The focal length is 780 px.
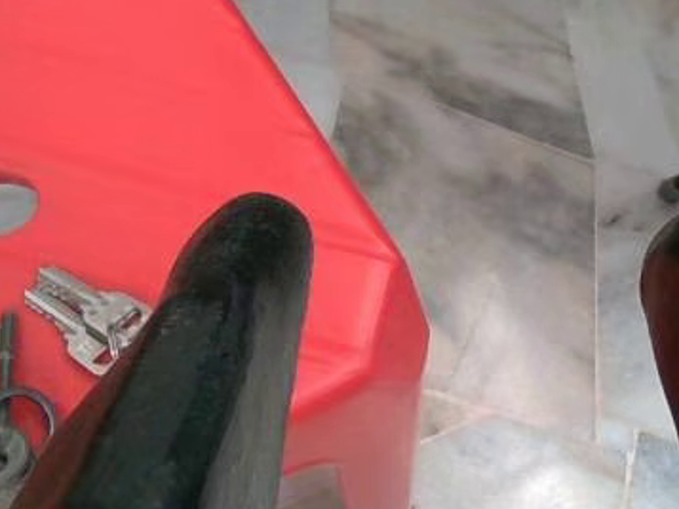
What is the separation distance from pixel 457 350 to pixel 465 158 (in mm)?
237

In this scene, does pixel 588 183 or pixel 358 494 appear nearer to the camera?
pixel 358 494

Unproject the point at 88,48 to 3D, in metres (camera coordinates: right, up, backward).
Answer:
(-0.112, 0.093, -0.360)

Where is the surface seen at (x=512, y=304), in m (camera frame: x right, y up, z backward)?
(0.182, -0.053, -0.807)

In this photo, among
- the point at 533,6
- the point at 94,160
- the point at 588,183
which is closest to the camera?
the point at 94,160

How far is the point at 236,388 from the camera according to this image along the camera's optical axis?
6.6cm

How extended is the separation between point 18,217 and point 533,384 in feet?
1.867

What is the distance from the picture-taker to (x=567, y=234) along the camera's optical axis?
0.851 metres

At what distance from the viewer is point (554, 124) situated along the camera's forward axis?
0.922m

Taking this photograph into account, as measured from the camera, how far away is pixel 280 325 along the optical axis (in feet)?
0.283

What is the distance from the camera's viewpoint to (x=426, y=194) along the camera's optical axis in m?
0.866

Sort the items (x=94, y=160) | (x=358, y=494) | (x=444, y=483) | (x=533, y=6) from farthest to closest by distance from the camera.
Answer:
1. (x=533, y=6)
2. (x=444, y=483)
3. (x=358, y=494)
4. (x=94, y=160)

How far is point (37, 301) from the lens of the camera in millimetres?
297

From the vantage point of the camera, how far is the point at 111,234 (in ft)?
1.034

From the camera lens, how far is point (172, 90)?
1.153 ft

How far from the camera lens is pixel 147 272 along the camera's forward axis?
30.9 cm

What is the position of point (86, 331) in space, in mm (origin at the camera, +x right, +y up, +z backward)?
(-91, -28, -293)

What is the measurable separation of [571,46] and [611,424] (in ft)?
1.641

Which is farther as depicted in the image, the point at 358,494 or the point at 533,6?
the point at 533,6

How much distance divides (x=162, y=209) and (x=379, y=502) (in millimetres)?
250

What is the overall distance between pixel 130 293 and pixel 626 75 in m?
0.839

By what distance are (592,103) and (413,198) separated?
277 millimetres

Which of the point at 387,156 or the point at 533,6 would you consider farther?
the point at 533,6
